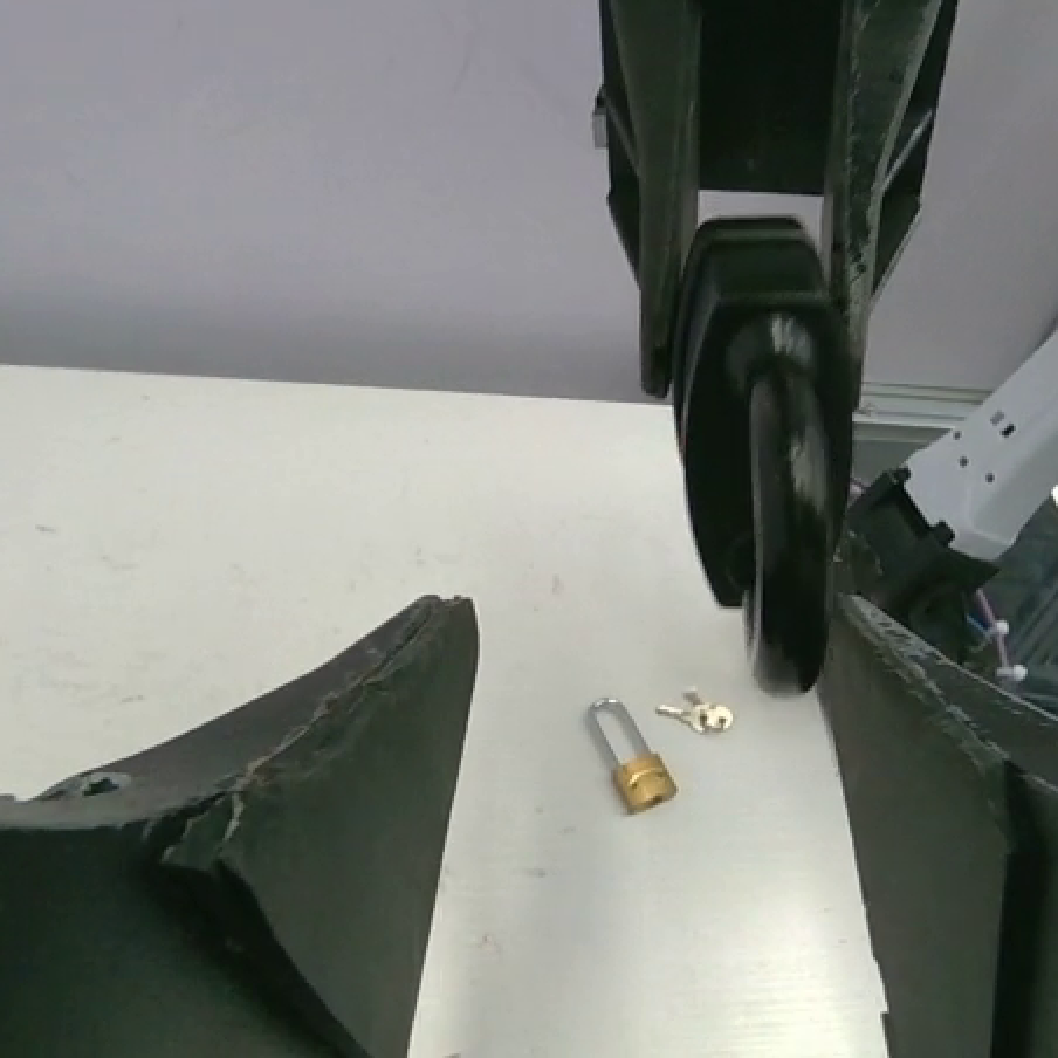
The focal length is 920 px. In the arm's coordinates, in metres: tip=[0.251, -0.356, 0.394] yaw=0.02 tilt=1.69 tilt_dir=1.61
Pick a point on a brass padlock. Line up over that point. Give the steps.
Brass padlock: at (642, 778)
Going straight down, the gripper lands: below the image
Error right in the image ≈ 0.045 m
Error up in the image ≈ 0.183 m
Image right, in the arm's axes = (cos(yaw), sin(yaw)) = (cos(0.02), sin(0.02)) = (1.000, 0.020)
Image up, in the arm's axes = (-sin(yaw), cos(yaw)) = (-0.020, 1.000)
Move = error right × image right + error up × image up = 0.045 × (1.000, 0.020) + 0.183 × (-0.020, 1.000) = (0.041, 0.184) m
Goal = tip + move = (0.251, -0.356) + (0.041, 0.184) = (0.292, -0.172) m
Distance to move = √(0.041² + 0.184²) = 0.189 m
Lined up to begin with (within 0.02 m)? 0.189 ≥ 0.02, so no
